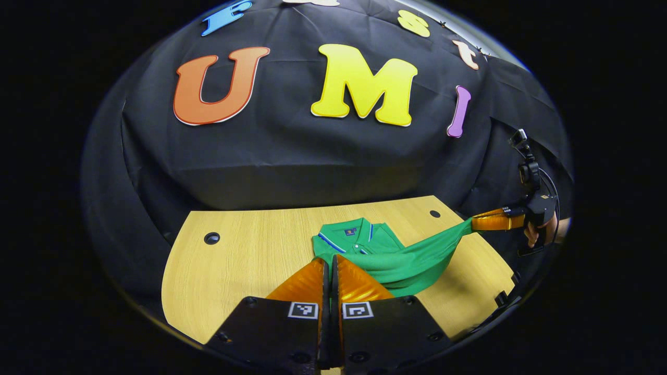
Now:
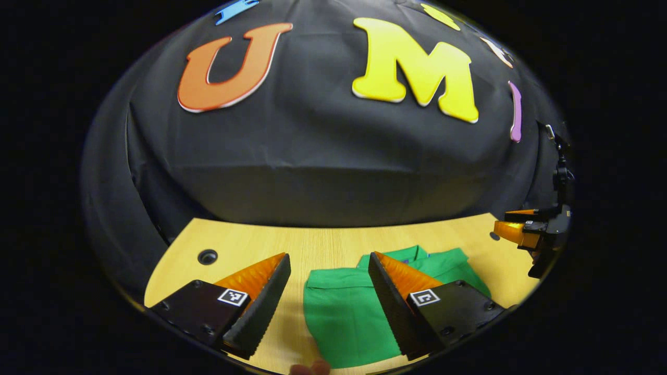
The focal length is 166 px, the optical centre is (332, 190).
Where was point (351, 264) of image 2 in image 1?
[315, 231]
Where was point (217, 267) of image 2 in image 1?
[221, 245]
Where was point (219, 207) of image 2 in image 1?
[212, 198]
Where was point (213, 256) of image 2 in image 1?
[216, 237]
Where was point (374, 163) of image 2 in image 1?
[326, 161]
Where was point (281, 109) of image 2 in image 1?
[261, 125]
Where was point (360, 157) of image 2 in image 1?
[316, 157]
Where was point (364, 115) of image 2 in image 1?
[318, 128]
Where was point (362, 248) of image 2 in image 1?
[322, 219]
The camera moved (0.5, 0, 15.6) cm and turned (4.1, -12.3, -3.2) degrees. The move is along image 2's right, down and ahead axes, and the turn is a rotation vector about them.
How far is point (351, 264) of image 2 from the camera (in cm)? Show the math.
Same point in image 1: (315, 231)
Lens distortion: too large to triangulate
Estimated depth ≈ 29.3 cm
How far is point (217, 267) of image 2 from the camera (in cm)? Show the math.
Same point in image 1: (221, 245)
Lens distortion: too large to triangulate
Estimated depth ≈ 24.2 cm
